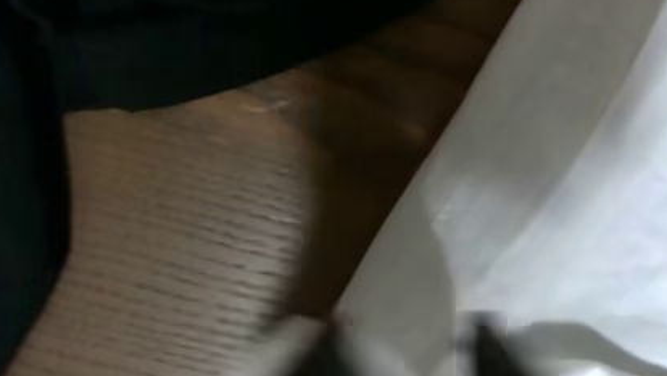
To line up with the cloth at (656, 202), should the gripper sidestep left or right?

right

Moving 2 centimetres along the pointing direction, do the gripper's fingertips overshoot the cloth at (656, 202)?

nope

